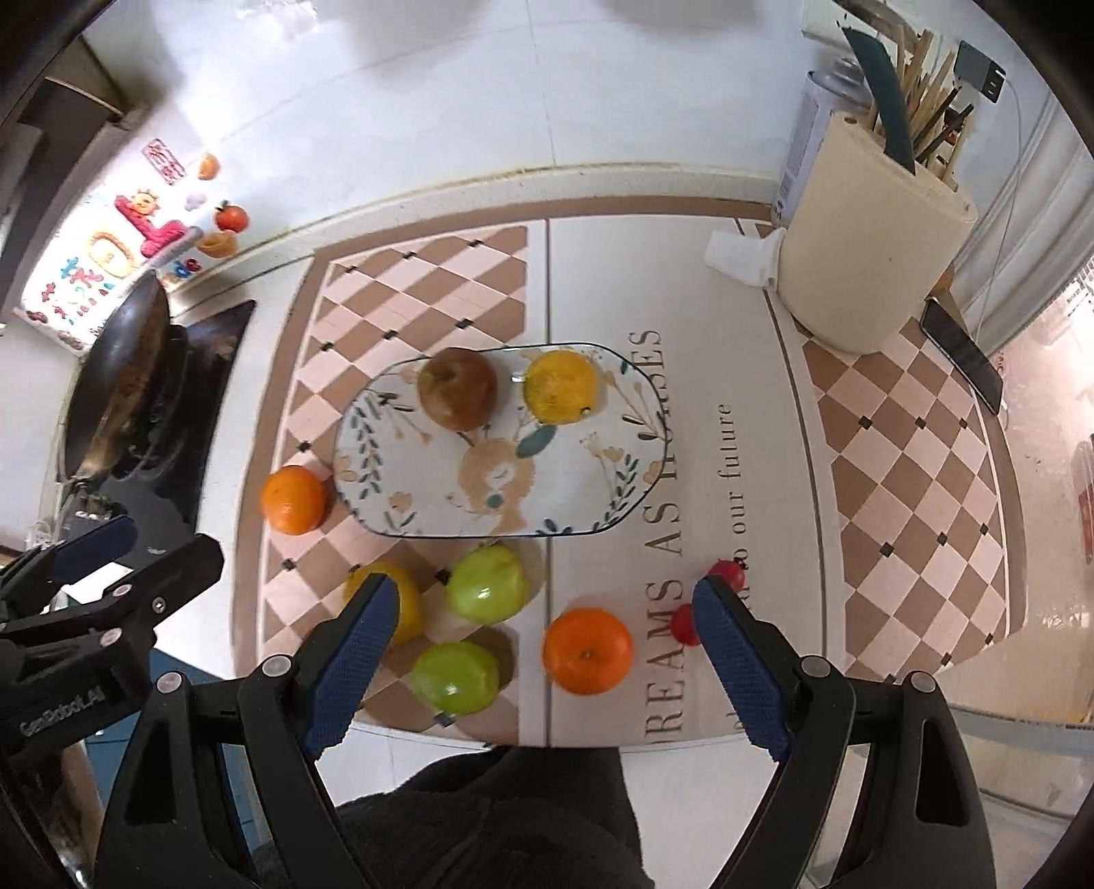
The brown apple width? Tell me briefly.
The estimated width of the brown apple is 0.064 m.
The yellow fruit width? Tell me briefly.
The estimated width of the yellow fruit is 0.057 m.
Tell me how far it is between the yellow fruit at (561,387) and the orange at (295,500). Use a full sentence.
The orange lies at a distance from the yellow fruit of about 0.246 m.
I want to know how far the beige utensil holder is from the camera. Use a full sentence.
The beige utensil holder appears at a camera distance of 0.230 m.
